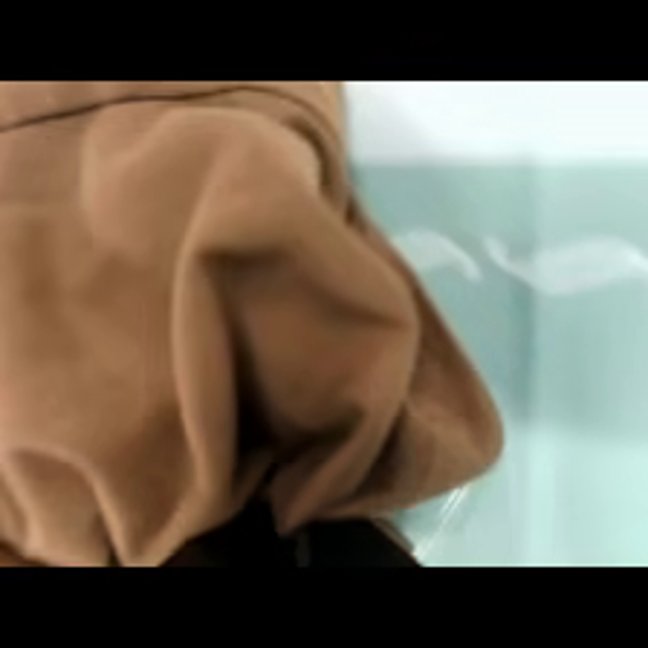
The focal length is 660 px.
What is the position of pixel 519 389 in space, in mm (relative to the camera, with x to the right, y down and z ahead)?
(54, 7, 151)

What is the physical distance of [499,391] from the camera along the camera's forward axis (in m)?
0.154

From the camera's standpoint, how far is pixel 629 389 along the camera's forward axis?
0.139 m

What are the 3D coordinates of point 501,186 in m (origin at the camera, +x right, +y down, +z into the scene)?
(0.044, -0.035, 0.133)

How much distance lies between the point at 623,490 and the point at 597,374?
0.029 meters

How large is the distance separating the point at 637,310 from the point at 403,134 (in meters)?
0.059

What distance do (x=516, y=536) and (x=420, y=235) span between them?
81mm

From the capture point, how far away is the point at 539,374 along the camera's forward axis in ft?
0.484

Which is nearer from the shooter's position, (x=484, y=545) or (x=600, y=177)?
(x=600, y=177)

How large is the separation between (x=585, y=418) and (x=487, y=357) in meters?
0.025

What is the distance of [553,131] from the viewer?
123mm

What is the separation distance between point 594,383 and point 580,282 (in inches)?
0.89

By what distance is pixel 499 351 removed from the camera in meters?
0.150

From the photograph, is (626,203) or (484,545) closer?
(626,203)

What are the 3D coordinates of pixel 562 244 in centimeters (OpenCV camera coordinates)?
(5.6, -2.3, 13.3)

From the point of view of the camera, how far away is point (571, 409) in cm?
14.7

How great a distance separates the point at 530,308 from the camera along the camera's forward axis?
0.142 metres

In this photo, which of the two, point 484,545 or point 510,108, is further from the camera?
point 484,545

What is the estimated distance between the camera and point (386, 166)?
146mm

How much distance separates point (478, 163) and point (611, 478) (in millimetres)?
76

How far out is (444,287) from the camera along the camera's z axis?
150mm
